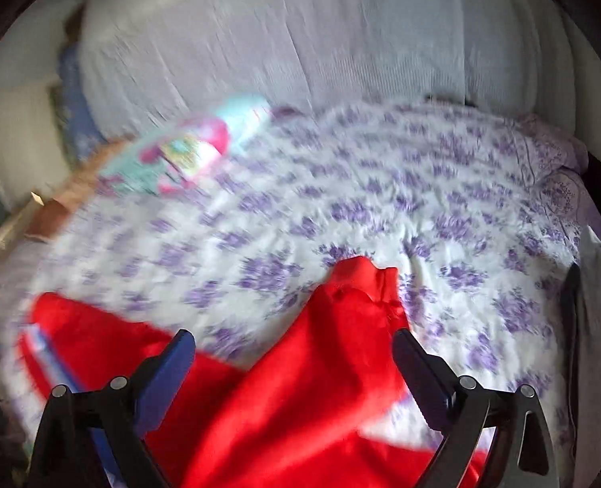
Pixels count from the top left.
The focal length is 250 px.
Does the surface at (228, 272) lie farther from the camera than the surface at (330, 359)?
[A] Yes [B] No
A
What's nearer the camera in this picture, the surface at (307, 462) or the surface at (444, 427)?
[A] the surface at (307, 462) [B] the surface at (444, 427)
B
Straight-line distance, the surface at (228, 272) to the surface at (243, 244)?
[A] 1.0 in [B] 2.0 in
B
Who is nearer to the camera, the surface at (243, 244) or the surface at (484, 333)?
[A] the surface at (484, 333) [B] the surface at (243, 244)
A
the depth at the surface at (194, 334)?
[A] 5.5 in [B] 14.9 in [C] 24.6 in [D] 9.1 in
D
